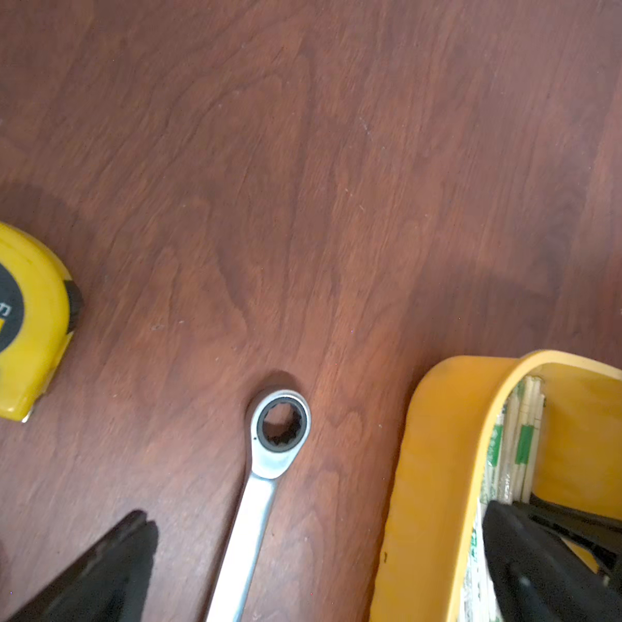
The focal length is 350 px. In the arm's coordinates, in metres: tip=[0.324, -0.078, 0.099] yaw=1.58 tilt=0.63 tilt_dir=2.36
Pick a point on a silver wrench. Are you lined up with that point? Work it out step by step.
Silver wrench: at (264, 468)
Going straight down, the gripper lands at: (251, 425)
Error right in the picture ≈ 0.006 m
Error up in the picture ≈ -0.021 m
Picture right, in the arm's axes = (cos(yaw), sin(yaw)) = (cos(1.58), sin(1.58)) = (-0.009, 1.000)
Picture up, in the arm's axes = (-sin(yaw), cos(yaw)) = (-1.000, -0.009)
Move = error right × picture right + error up × picture up = 0.006 × (-0.009, 1.000) + (-0.021) × (-1.000, -0.009) = (0.021, 0.006) m
Target = tip + move = (0.324, -0.078) + (0.021, 0.006) = (0.345, -0.072) m
Distance to move = √(0.021² + 0.006²) = 0.022 m
Lined up (within 0.02 m)? 0.022 ≥ 0.02, so no
